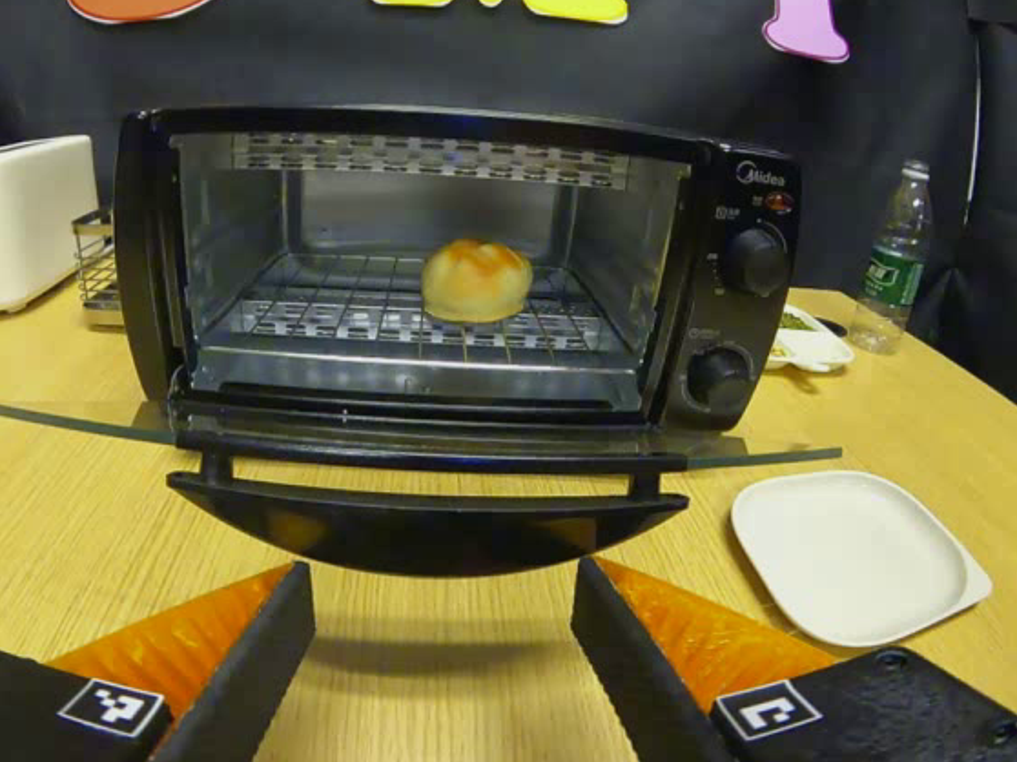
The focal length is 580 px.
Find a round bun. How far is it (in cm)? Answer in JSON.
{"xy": [476, 281], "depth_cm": 33.8}
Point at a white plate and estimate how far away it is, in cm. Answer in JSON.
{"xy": [855, 555], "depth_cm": 21.5}
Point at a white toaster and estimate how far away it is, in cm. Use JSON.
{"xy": [6, 221], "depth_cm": 37.9}
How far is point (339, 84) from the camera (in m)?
0.647
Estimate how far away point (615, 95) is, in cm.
67.2
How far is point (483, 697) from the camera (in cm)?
16.0
